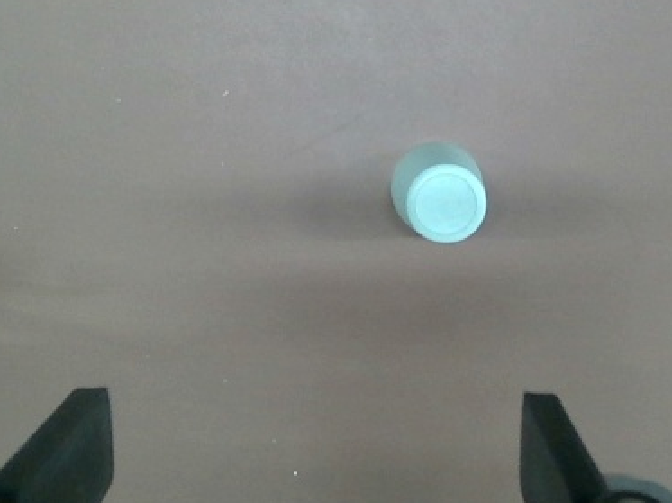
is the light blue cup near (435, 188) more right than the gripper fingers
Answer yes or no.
yes
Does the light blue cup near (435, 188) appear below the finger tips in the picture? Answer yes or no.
no
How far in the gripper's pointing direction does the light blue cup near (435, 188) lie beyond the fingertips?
roughly 32.5 cm
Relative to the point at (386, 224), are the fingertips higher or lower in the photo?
lower
